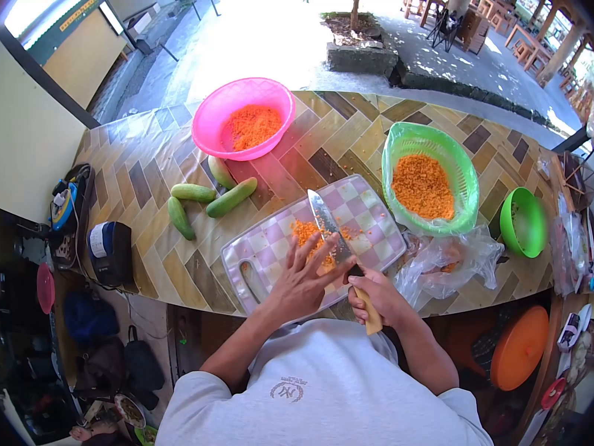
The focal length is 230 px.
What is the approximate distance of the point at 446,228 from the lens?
0.347 meters

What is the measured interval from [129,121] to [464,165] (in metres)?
1.051

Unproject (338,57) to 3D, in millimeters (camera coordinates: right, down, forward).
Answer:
(383, -1502, 1662)

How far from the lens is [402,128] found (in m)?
0.393

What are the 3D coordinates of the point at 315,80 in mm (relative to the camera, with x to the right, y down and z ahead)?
(177, -1342, 1861)

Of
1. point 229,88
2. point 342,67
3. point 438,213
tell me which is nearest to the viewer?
point 438,213

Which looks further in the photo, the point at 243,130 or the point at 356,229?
the point at 243,130

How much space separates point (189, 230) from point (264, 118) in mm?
335

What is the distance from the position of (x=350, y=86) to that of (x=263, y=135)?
1745mm

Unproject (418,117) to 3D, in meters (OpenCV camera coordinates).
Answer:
(0.352, -0.303, 0.543)

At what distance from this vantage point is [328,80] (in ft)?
6.078

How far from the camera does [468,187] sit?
38.5 centimetres

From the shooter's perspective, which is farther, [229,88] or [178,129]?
[178,129]

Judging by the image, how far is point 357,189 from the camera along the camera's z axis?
478mm

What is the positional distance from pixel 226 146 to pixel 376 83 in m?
2.014

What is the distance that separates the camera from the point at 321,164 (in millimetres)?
521

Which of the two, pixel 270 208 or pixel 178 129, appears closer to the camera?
pixel 270 208

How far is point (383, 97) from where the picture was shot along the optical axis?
56.2cm

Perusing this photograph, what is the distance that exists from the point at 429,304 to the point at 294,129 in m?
0.533

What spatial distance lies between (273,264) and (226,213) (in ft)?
0.513

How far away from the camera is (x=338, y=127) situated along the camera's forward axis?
1.781 ft

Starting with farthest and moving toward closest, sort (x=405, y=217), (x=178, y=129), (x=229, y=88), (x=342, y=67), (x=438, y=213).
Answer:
(x=342, y=67), (x=178, y=129), (x=229, y=88), (x=438, y=213), (x=405, y=217)

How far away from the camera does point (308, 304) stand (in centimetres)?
36.1
